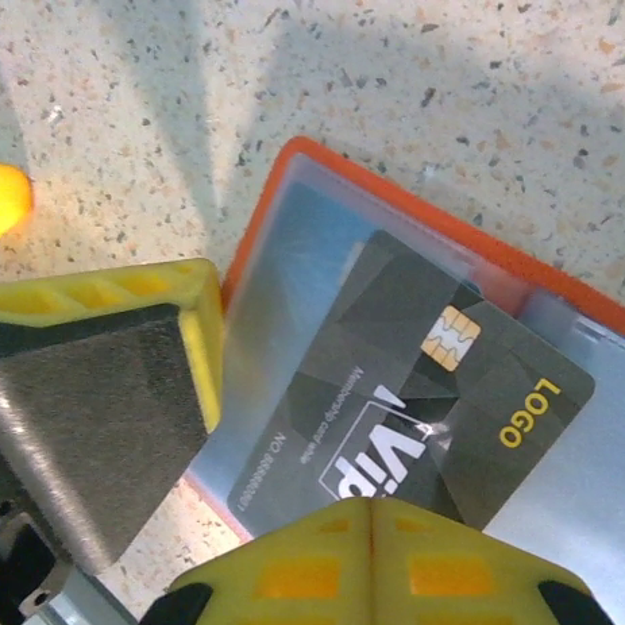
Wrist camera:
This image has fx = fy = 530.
If the image were mistakenly rotated 180 degrees, which side of centre would the black credit card @ (x=471, y=392) land on, left or right?
A: left
B: right
A
To slide the black credit card @ (x=471, y=392) away from the centre of the photo, which side of it should I push, right or left?
A: right
B: left
B
